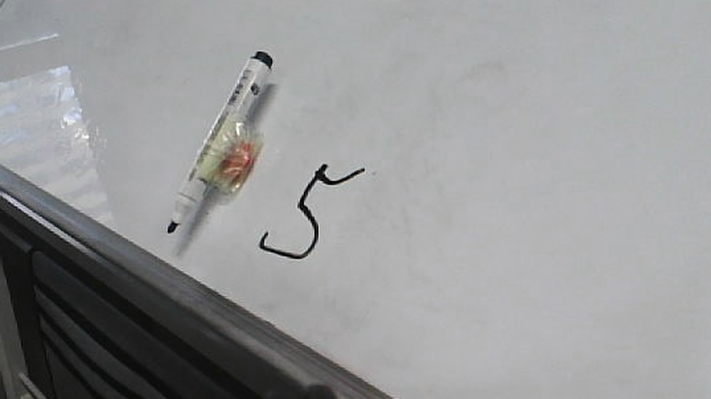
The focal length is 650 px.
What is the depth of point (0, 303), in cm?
97.9
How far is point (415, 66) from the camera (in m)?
0.369
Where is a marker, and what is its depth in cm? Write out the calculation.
Pixel: (249, 87)
Endpoints: (170, 233), (266, 54)
Apparent size = √((266 - 170)² + (233 - 54)²) = 203 px
Physical size ≈ 13.1 cm
Distance from the camera = focal length · physical size / apparent size = 650 · 13.1 / 203 = 41.9 cm
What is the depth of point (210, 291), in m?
0.400
